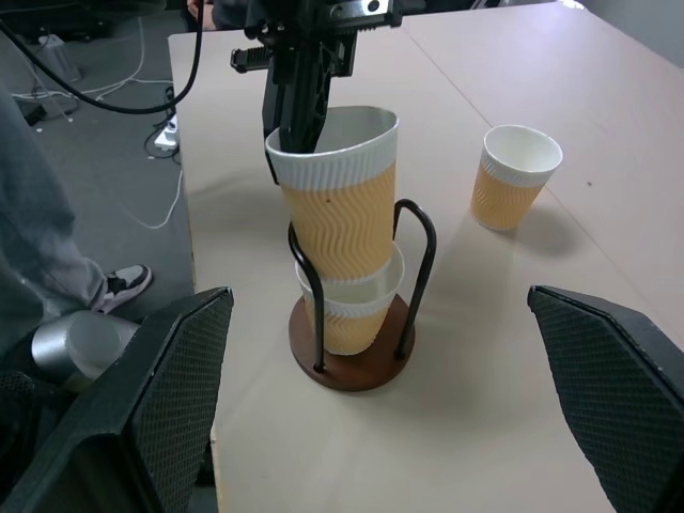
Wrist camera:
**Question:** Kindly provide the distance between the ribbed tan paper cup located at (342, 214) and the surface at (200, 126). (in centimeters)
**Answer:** 38.4 centimetres

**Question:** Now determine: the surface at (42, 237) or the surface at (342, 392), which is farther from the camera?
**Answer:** the surface at (42, 237)

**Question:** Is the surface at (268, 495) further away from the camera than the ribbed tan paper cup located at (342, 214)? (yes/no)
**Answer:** yes

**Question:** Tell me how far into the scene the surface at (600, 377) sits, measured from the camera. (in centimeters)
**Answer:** 7.6 centimetres

